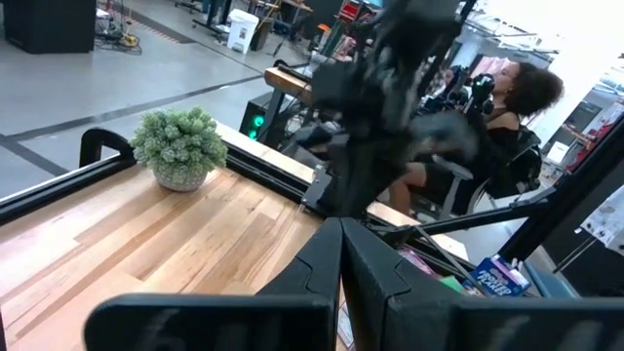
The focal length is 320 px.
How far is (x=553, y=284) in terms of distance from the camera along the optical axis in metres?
2.84

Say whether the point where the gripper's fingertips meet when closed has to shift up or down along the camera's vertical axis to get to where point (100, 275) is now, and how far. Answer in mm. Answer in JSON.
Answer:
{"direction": "down", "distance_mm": 103}

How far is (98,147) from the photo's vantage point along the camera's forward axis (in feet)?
1.89

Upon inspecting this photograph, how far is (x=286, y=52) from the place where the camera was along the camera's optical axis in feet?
18.83

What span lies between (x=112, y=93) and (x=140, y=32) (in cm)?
225.7

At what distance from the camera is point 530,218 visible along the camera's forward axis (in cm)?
58.4

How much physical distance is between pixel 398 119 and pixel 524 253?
1.646ft

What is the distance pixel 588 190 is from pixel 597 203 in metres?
3.11

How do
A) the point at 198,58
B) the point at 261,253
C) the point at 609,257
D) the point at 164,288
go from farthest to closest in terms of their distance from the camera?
the point at 198,58
the point at 609,257
the point at 261,253
the point at 164,288

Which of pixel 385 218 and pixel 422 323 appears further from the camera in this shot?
pixel 385 218

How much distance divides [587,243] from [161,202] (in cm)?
356.6

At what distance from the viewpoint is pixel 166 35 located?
4751 mm

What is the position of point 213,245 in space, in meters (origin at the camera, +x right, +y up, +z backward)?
(-0.162, -0.108, -0.506)

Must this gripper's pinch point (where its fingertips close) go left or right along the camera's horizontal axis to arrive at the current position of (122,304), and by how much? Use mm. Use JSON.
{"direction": "left", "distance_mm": 31}

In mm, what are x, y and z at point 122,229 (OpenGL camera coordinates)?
(-283, -76, -462)

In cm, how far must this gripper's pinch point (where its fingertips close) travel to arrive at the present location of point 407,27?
21.5

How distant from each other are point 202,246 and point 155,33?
5169mm

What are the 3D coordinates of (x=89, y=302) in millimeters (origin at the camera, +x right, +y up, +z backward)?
(-259, -144, -360)

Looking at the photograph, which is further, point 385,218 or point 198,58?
point 198,58

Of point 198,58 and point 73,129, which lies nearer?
point 73,129

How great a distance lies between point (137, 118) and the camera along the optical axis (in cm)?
252.0

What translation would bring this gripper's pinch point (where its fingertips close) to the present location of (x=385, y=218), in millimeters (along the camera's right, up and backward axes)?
(166, -81, -666)

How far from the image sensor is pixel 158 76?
11.111ft

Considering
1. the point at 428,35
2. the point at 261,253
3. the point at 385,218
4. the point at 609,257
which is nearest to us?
the point at 428,35

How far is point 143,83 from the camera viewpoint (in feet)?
10.21

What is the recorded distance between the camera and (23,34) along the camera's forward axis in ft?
8.88

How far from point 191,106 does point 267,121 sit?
1.37 m
